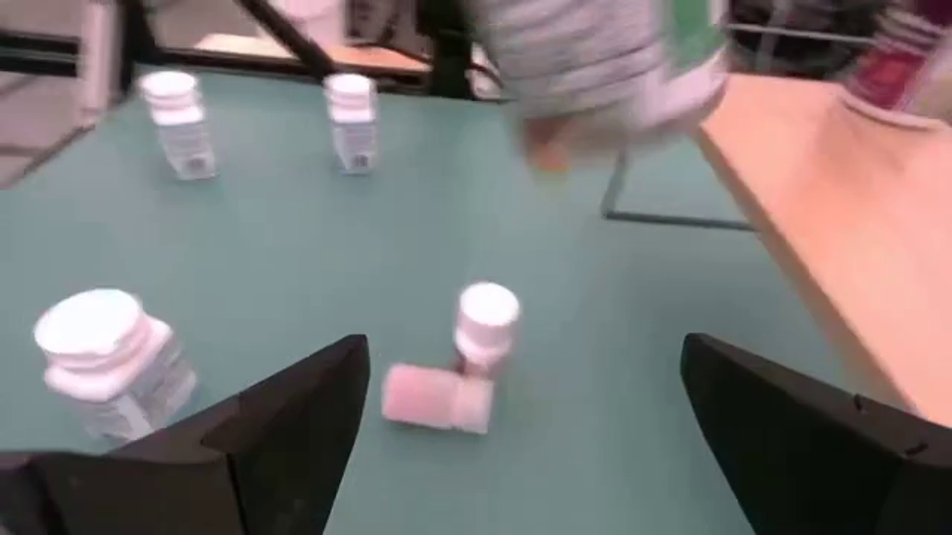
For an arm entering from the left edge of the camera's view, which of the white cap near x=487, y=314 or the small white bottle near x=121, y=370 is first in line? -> the small white bottle
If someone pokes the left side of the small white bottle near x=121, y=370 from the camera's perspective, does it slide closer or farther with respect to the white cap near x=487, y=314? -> closer
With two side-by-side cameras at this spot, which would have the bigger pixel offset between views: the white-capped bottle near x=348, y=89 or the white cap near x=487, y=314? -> the white cap
